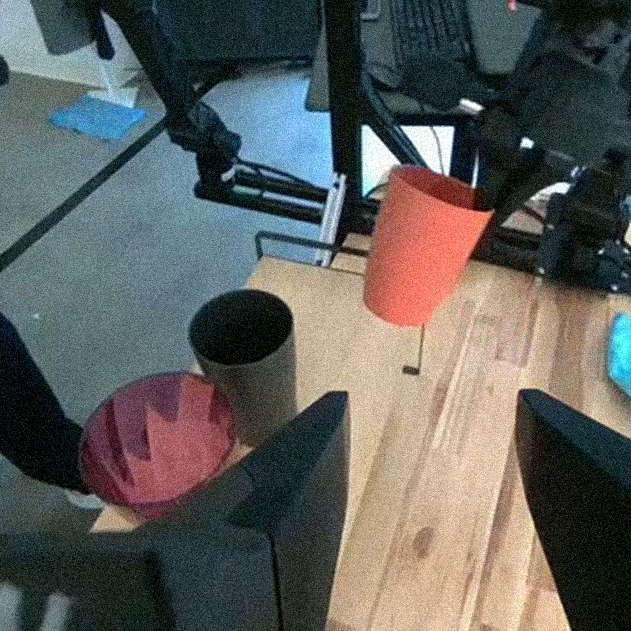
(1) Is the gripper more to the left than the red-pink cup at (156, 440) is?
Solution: No.
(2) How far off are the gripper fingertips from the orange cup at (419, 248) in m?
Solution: 0.29
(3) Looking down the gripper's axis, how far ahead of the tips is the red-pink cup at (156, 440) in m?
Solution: 0.20
